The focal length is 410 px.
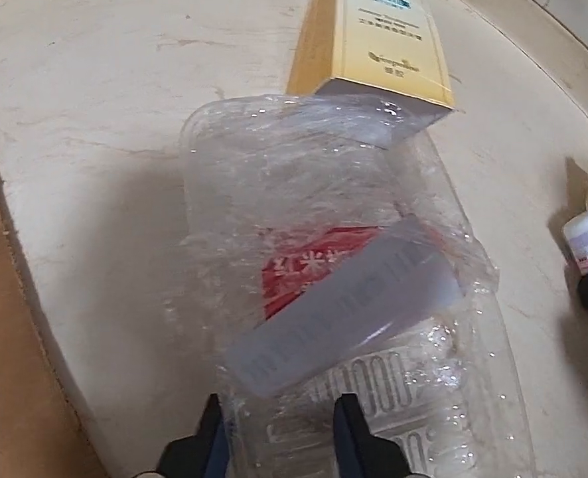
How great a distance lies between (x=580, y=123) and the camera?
0.22 meters

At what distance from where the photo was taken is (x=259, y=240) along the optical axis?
0.11 metres

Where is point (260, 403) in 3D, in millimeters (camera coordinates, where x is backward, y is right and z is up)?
(-112, -10, -47)

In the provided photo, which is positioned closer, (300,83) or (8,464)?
(8,464)

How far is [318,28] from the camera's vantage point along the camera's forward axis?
0.526 feet

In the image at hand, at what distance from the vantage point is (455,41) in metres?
0.23

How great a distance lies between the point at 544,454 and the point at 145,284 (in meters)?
0.16

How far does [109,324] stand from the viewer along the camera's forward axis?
4.70 inches

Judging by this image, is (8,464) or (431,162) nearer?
(8,464)

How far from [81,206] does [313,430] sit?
11.3 cm

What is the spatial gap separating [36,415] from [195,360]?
55 mm

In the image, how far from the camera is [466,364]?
0.422 feet

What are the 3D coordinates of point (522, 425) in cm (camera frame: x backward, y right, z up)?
(-12.3, 8.6, -6.5)

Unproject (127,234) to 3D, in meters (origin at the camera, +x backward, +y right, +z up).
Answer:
(-0.135, -0.058, 0.003)

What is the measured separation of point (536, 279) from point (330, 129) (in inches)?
4.15

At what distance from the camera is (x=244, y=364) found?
0.09m

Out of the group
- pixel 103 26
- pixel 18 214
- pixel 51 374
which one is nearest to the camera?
pixel 51 374

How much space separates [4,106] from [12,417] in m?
0.15

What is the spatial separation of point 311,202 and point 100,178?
83 mm

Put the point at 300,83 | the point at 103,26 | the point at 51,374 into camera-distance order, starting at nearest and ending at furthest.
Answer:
the point at 51,374 < the point at 300,83 < the point at 103,26

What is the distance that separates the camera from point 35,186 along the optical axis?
139mm

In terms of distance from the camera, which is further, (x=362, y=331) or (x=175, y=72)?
(x=175, y=72)

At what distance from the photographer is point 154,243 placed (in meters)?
0.14
